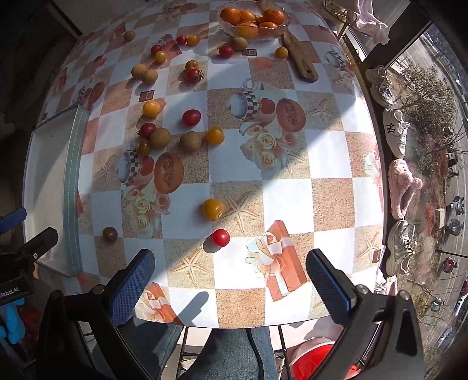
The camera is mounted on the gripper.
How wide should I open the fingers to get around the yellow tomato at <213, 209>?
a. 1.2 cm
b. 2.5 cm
b

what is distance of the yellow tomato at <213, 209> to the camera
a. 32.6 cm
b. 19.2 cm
b

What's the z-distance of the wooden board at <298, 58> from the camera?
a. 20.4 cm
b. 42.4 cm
a

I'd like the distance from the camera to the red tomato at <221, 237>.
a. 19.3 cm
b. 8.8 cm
a

